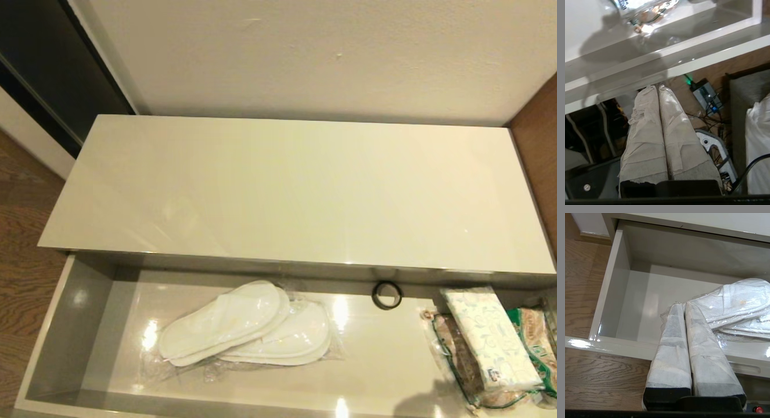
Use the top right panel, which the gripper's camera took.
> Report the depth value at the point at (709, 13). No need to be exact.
About 43 cm
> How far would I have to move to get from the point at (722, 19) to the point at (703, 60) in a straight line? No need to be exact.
About 13 cm
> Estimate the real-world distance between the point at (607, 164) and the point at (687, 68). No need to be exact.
About 22 cm
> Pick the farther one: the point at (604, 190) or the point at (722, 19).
The point at (722, 19)
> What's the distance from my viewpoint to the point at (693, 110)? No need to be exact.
About 106 cm
